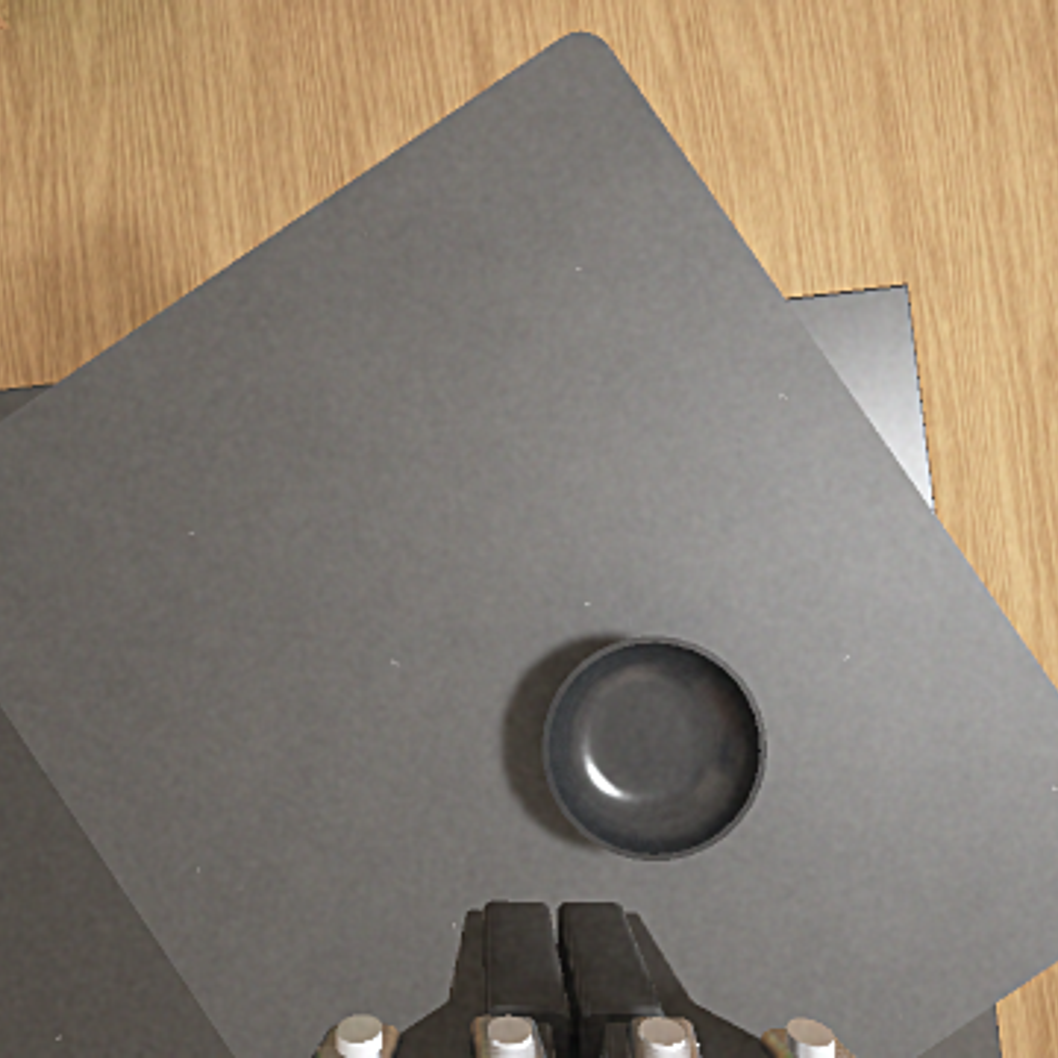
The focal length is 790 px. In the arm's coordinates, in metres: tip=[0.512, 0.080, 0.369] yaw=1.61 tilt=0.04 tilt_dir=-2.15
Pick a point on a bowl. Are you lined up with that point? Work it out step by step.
Bowl: pixel (653, 747)
Where the gripper would land: (511, 665)
Error right in the picture ~ 0.071 m
Error up in the picture ~ -0.038 m
Picture right, in the arm's axes = (cos(yaw), sin(yaw)) = (cos(1.61), sin(1.61)) = (-0.039, 0.999)
Picture up, in the arm's axes = (-sin(yaw), cos(yaw)) = (-0.999, -0.039)
Move = error right * picture right + error up * picture up = 0.071 * (-0.039, 0.999) + (-0.038) * (-0.999, -0.039) = (0.035, 0.072) m
Target = tip + move = (0.512, 0.080) + (0.035, 0.072) = (0.547, 0.152) m
Length of the move = sqrt(0.035**2 + 0.072**2) = 0.080 m
Lined up (within 0.02 m)? 0.080 >= 0.02, so no
